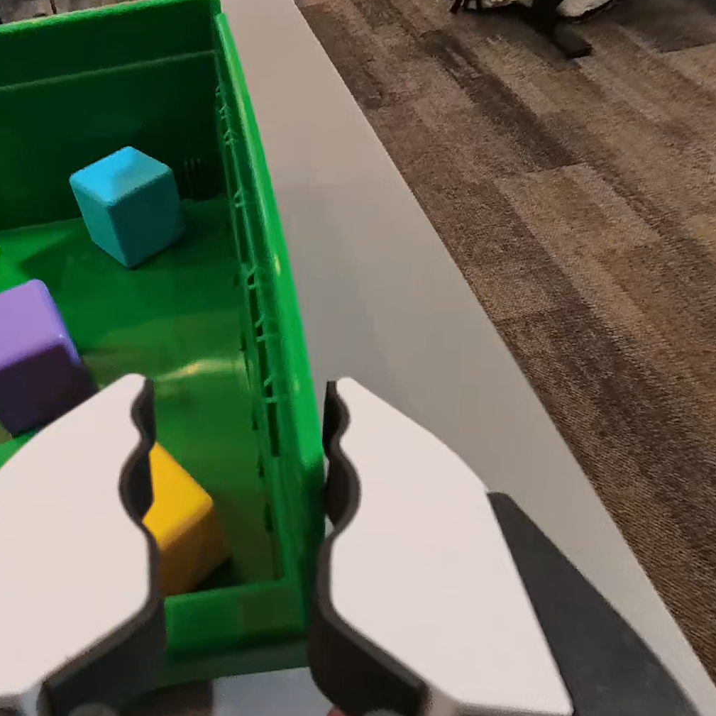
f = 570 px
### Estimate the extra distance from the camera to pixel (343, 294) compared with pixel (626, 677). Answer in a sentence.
Along the viewing axis, pixel (343, 294) lies beyond pixel (626, 677) by 22.3 centimeters.

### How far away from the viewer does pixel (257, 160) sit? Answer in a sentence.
Seen from the camera, pixel (257, 160) lies at a depth of 18.3 centimeters.

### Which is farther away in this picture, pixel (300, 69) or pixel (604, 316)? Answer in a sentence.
As for pixel (300, 69) and pixel (604, 316), the farther away is pixel (604, 316).

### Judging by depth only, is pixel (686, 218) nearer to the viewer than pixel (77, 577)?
no

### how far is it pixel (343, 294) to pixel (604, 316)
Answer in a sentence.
The Euclidean distance from pixel (343, 294) to pixel (604, 316) measures 114.2 centimeters.

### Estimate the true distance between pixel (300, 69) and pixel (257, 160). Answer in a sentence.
Pixel (300, 69) and pixel (257, 160) sit about 33.3 centimeters from each other.

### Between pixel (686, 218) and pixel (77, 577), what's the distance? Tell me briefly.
Straight-line distance, pixel (686, 218) to pixel (77, 577): 170.1 centimeters.

